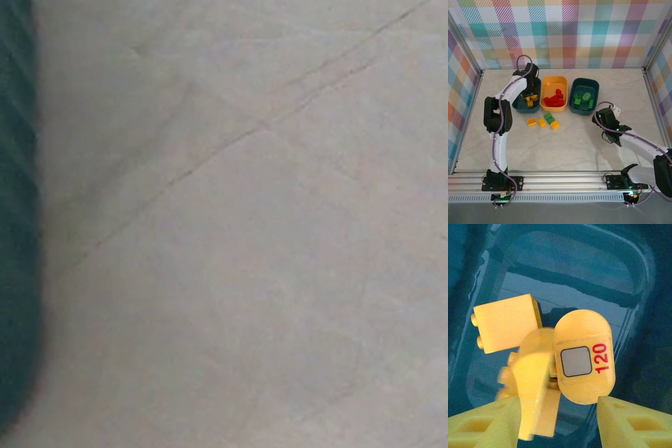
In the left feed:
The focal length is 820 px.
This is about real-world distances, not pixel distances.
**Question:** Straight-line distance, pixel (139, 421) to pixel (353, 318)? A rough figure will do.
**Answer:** 55 mm

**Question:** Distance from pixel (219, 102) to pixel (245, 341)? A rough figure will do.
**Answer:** 66 mm

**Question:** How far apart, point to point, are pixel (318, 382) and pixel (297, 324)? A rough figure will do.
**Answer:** 15 mm

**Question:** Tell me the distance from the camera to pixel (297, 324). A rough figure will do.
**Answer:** 186 mm

